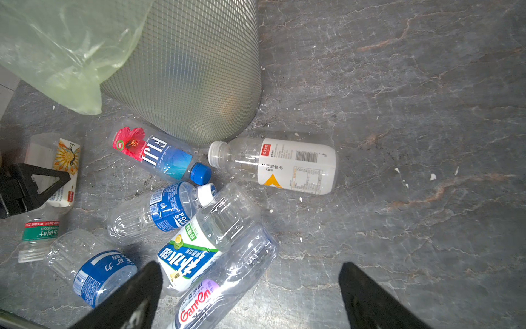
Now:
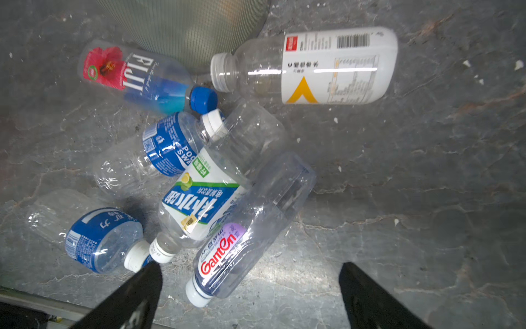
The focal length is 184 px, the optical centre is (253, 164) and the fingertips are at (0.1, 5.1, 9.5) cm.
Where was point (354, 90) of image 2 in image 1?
[307, 187]
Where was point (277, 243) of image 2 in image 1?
[246, 297]
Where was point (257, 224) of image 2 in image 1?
[228, 283]
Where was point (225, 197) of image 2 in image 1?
[206, 259]
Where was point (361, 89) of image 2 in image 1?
[313, 188]
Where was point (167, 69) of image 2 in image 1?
[176, 151]
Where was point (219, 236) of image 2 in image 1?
[198, 290]
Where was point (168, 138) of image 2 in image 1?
[169, 205]
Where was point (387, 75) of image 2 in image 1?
[329, 183]
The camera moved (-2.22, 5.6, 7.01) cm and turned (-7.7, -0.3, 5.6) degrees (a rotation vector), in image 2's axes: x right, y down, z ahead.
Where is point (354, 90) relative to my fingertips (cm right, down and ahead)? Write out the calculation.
Match in image 1: (307, 187)
Lens distortion: small, but non-square pixels can throw off triangulation
Depth by eye: about 17.5 cm
Right of the camera: about 9.6 cm
Down from the camera: about -6.6 cm
Offset = (right, down, depth) - fingertips = (9.6, -6.6, 17.5) - (0.1, 5.1, 9.5) = (9.5, -11.7, 8.0) cm
Between the fingers? no
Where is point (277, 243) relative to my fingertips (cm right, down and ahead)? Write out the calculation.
Match in image 1: (246, 297)
Lens distortion: small, but non-square pixels can throw off triangulation
Depth by eye: about 22.9 cm
Right of the camera: about 3.0 cm
Down from the camera: about 9.1 cm
Offset = (right, down, depth) - fingertips = (3.0, 9.1, 22.9) - (0.1, 5.1, 9.5) = (2.9, 4.0, 13.4) cm
Between the fingers? no
